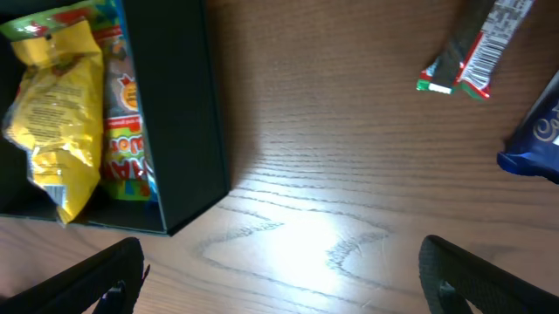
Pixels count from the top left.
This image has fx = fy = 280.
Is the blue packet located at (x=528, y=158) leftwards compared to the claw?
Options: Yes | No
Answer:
No
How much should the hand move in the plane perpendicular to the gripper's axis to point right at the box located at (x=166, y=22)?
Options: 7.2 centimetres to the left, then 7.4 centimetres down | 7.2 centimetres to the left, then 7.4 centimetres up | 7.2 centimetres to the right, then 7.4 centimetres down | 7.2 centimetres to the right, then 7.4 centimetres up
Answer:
7.2 centimetres to the left, then 7.4 centimetres up
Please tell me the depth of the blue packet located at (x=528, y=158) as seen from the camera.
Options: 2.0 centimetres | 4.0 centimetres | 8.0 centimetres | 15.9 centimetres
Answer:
15.9 centimetres
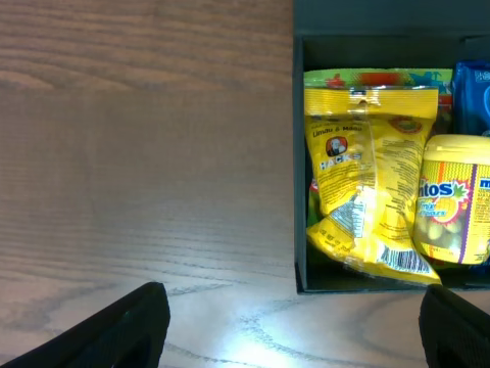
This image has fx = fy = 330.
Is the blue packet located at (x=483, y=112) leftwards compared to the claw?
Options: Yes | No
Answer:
No
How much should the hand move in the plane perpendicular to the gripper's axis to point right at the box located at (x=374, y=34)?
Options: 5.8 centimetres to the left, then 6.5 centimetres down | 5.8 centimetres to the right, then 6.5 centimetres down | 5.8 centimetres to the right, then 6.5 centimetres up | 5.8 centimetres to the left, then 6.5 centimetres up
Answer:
5.8 centimetres to the right, then 6.5 centimetres up
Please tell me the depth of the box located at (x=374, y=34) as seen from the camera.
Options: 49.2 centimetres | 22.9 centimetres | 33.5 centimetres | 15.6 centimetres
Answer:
22.9 centimetres
